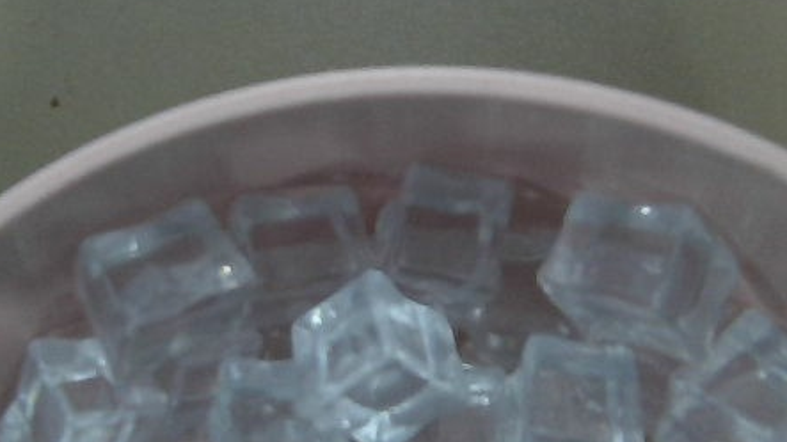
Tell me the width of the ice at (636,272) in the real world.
Roughly 0.029m
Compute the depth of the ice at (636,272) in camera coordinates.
Roughly 0.135m
